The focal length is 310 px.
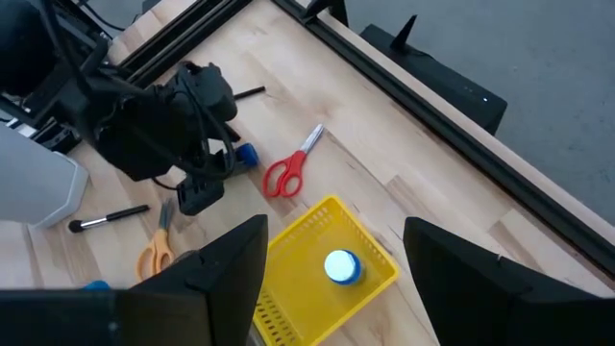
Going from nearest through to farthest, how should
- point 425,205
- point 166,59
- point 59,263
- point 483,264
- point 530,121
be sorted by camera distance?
point 483,264 < point 425,205 < point 59,263 < point 166,59 < point 530,121

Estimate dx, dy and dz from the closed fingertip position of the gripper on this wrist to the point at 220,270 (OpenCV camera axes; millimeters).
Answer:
(-29, 2, -42)

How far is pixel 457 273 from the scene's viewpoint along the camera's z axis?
2.89 inches

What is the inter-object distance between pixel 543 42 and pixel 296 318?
1553 mm

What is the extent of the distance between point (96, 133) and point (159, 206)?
28.6cm

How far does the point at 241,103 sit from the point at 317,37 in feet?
0.541

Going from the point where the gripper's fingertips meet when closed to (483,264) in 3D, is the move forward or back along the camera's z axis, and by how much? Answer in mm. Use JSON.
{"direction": "back", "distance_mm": 40}

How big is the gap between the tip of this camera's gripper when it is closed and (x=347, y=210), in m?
0.238

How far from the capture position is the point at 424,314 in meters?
0.341

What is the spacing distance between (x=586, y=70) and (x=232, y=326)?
1657mm

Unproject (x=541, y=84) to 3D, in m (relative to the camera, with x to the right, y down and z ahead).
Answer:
(0.941, -0.365, 1.242)

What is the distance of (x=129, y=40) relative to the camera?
2.073 feet

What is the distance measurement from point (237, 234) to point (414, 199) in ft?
1.099

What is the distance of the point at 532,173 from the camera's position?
0.354m

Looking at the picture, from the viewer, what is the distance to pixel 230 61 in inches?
21.54

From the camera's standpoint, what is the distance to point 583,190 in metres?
1.074

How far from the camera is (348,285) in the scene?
0.366 meters

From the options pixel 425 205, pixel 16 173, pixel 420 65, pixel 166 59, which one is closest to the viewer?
pixel 425 205

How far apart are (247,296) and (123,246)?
1.550 ft

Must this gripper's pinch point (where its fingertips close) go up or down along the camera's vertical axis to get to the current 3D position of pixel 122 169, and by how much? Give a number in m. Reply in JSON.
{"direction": "up", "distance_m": 0.022}

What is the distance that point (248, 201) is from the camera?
44.3 cm

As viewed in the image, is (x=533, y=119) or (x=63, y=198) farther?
(x=533, y=119)

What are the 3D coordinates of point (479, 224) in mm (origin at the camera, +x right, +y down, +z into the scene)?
(198, 57, 358)

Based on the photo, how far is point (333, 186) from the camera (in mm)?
419

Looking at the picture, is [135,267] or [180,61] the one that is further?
[180,61]

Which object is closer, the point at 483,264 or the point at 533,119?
the point at 483,264

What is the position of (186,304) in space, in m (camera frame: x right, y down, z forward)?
(-0.020, 0.022, 0.052)
